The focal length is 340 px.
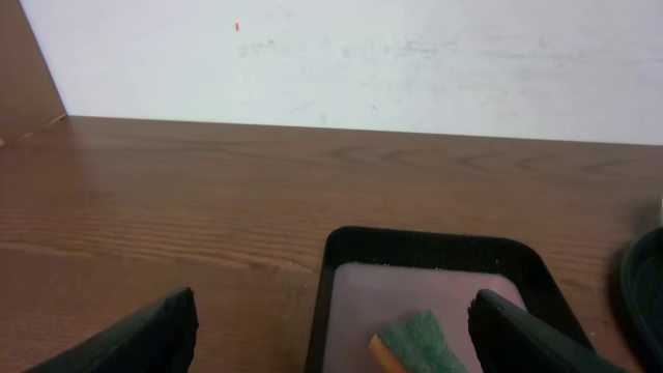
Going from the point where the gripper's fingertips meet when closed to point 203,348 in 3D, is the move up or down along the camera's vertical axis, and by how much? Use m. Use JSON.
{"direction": "down", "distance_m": 0.088}

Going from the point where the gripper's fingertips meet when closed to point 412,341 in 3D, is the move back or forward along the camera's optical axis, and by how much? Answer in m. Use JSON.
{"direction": "forward", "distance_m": 0.143}

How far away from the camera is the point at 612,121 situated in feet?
1.874

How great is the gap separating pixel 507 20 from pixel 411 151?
0.237 metres

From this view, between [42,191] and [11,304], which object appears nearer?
[11,304]

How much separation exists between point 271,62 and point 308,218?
286mm

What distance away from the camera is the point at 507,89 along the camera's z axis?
55.3 cm

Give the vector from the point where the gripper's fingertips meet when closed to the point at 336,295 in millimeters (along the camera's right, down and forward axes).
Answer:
(2, 61, 199)

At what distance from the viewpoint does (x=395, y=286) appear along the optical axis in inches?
11.99

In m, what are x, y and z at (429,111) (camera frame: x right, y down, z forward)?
(0.162, -0.130, 0.575)

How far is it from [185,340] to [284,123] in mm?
535

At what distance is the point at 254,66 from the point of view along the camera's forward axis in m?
0.545

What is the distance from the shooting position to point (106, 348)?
0.061 meters

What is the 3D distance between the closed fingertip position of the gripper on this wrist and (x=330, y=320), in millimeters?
192

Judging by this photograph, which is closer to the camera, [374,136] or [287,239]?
[287,239]

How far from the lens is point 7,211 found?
390 mm

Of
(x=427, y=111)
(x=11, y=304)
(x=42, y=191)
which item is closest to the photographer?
(x=11, y=304)

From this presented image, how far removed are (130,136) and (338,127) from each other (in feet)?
1.167

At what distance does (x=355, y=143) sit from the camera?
563 mm

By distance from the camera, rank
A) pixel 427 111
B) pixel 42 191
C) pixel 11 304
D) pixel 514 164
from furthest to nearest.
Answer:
1. pixel 427 111
2. pixel 514 164
3. pixel 42 191
4. pixel 11 304

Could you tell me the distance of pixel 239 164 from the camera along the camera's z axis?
0.496 m

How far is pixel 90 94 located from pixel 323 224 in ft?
1.746

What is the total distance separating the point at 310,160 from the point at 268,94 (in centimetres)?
15.0

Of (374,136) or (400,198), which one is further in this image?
(374,136)

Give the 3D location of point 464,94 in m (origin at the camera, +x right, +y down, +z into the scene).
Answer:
(0.217, -0.154, 0.558)

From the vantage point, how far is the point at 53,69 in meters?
0.589

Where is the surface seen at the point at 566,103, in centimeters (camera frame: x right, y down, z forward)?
(39.2, -14.3, 56.3)
